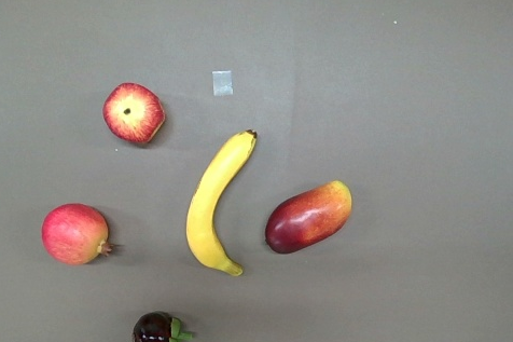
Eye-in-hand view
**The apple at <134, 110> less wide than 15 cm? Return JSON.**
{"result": true}

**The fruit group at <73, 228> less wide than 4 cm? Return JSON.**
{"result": false}

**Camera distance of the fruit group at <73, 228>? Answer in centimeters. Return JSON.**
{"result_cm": 49.8}

